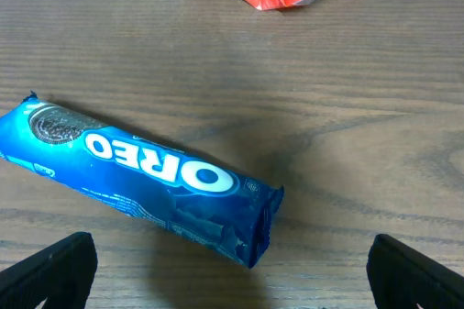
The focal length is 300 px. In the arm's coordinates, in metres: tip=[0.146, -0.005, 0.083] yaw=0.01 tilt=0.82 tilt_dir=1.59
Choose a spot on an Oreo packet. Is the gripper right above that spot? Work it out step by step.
Oreo packet: pixel (210, 204)
Where the gripper would land: (228, 252)
Offset right in the image ≈ -0.010 m
Offset up in the image ≈ 0.024 m
Image right, in the arm's axes = (cos(yaw), sin(yaw)) = (cos(0.01), sin(0.01)) = (1.000, 0.010)
Image up, in the arm's axes = (-sin(yaw), cos(yaw)) = (-0.010, 1.000)
Move = offset right × image right + offset up × image up = -0.010 × (1.000, 0.010) + 0.024 × (-0.010, 1.000) = (-0.010, 0.024) m
Goal = tip + move = (0.146, -0.005) + (-0.010, 0.024) = (0.136, 0.019) m
Length of the move = √((-0.010)² + 0.024²) = 0.026 m
Lined up (within 0.02 m)? 0.026 ≥ 0.02, so no
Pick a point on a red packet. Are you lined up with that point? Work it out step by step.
Red packet: pixel (269, 0)
Where the gripper would land: (228, 252)
Offset right in the image ≈ 0.032 m
Offset up in the image ≈ 0.194 m
Image right, in the arm's axes = (cos(yaw), sin(yaw)) = (cos(0.01), sin(0.01)) = (1.000, 0.010)
Image up, in the arm's axes = (-sin(yaw), cos(yaw)) = (-0.010, 1.000)
Move = offset right × image right + offset up × image up = 0.032 × (1.000, 0.010) + 0.194 × (-0.010, 1.000) = (0.030, 0.194) m
Goal = tip + move = (0.146, -0.005) + (0.030, 0.194) = (0.176, 0.189) m
Length of the move = √(0.030² + 0.194²) = 0.196 m
Lined up (within 0.02 m)? 0.196 ≥ 0.02, so no
